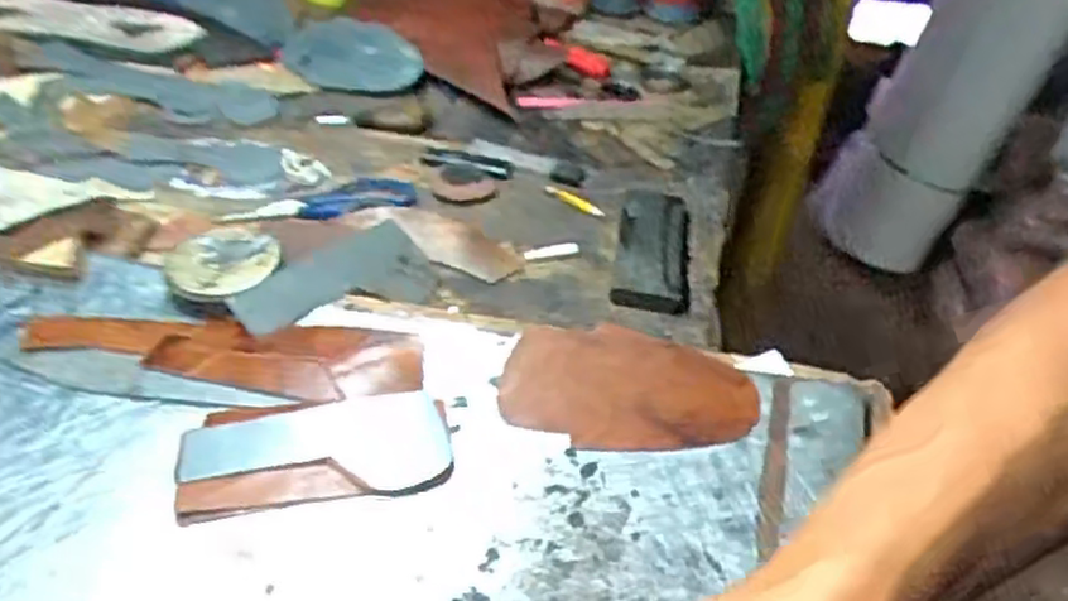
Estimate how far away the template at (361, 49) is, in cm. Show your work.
Edge pixels: (282, 46), (424, 67)
True size ≈ 15.5 cm
Size in pixels = √((424 - 282)² + (67 - 46)²) = 144 px
Focal length ≈ 920 px
Depth = focal length · true size / size in pixels = 920 · 15.5 / 144 = 99.0 cm
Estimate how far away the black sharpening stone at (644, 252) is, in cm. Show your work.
Edge pixels: (661, 193), (647, 310)
True size ≈ 9.2 cm
Size in pixels = √((661 - 647)² + (310 - 193)²) = 118 px
Depth = focal length · true size / size in pixels = 920 · 9.2 / 118 = 71.7 cm
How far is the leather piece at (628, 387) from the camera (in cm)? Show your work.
Edge pixels: (498, 389), (757, 389)
True size ≈ 15.8 cm
Size in pixels = 757 - 498 = 259 px
Depth = focal length · true size / size in pixels = 920 · 15.8 / 259 = 56.1 cm
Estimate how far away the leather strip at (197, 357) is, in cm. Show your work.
Edge pixels: (22, 349), (423, 367)
True size ≈ 25.0 cm
Size in pixels = √((423 - 22)² + (367 - 349)²) = 401 px
Depth = focal length · true size / size in pixels = 920 · 25.0 / 401 = 57.4 cm
